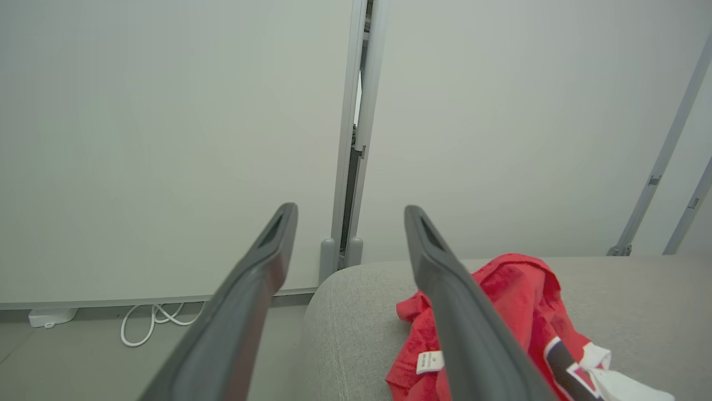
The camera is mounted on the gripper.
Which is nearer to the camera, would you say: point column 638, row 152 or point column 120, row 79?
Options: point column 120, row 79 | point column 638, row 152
point column 120, row 79
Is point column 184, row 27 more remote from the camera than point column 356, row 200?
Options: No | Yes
No
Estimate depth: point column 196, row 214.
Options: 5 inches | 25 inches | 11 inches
25 inches
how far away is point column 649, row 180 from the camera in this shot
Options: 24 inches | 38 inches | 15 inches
38 inches
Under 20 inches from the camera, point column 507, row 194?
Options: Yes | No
No
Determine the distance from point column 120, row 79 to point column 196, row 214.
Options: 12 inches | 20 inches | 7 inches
12 inches
